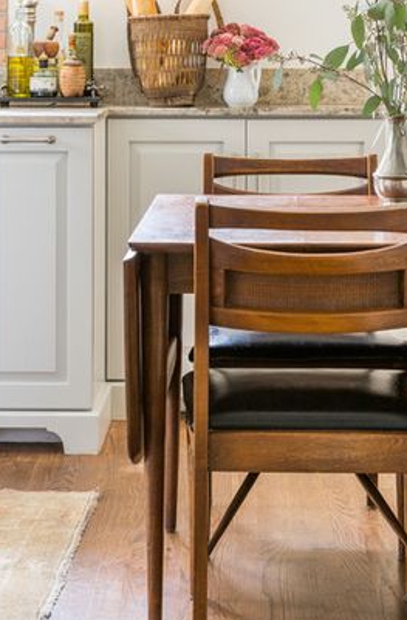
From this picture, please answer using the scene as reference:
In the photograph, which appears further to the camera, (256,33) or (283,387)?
(256,33)

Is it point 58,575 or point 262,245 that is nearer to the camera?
point 262,245

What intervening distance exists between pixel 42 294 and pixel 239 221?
5.72 ft

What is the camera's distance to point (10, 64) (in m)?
4.62

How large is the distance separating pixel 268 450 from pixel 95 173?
1.81m

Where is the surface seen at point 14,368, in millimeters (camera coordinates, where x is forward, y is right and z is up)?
(4122, -558, -173)

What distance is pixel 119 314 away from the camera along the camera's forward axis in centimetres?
443

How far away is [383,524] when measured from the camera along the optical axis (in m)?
3.44

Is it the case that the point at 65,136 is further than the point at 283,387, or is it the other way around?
the point at 65,136

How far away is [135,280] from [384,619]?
0.87m

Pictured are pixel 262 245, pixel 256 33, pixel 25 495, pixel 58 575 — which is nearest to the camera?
pixel 262 245

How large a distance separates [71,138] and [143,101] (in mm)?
777

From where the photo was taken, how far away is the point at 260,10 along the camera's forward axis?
474 cm

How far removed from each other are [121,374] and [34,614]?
1.68 m

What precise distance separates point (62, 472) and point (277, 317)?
163 cm

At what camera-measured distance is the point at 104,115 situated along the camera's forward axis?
14.2ft

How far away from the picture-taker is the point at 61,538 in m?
3.31

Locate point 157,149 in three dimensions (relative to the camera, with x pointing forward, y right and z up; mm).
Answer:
(4403, -148, 512)

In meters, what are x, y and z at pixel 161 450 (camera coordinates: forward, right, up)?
(2.74, -0.08, -0.27)

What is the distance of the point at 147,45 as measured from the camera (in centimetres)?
446

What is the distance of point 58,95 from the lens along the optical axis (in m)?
4.54

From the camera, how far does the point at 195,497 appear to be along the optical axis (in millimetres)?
2558

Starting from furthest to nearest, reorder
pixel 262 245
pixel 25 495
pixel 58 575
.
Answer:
1. pixel 25 495
2. pixel 58 575
3. pixel 262 245
